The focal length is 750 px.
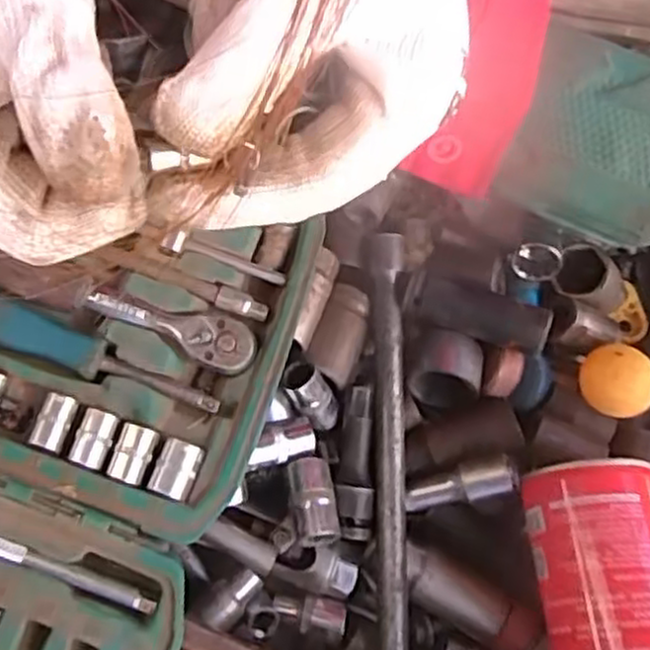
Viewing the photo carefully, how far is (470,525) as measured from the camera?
1.422 feet

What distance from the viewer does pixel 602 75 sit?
398 millimetres

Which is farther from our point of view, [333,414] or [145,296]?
[333,414]

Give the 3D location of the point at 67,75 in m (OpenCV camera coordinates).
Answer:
(-0.063, -0.061, 0.174)

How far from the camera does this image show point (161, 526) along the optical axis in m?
0.34

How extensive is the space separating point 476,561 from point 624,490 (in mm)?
89

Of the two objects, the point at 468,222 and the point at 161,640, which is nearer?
the point at 161,640

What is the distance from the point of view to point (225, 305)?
0.38 m

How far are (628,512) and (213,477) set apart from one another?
19.2 cm

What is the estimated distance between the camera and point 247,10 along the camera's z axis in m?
0.20

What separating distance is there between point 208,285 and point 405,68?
193 millimetres

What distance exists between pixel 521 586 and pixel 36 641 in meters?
0.24

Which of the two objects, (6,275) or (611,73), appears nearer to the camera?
(6,275)

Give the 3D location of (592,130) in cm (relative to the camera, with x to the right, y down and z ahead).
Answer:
(14.2, -10.5, 40.5)

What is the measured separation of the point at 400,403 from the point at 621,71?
21.3 cm

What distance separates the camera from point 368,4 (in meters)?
0.21

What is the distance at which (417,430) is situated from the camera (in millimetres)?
434

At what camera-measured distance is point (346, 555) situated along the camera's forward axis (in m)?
0.41

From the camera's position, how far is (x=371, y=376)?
1.422ft

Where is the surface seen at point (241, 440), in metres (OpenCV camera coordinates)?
(-0.040, 0.053, 0.358)

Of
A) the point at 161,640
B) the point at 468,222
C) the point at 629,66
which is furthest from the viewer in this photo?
the point at 468,222

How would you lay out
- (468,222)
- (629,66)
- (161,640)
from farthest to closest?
1. (468,222)
2. (629,66)
3. (161,640)

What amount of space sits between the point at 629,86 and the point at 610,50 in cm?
2.1
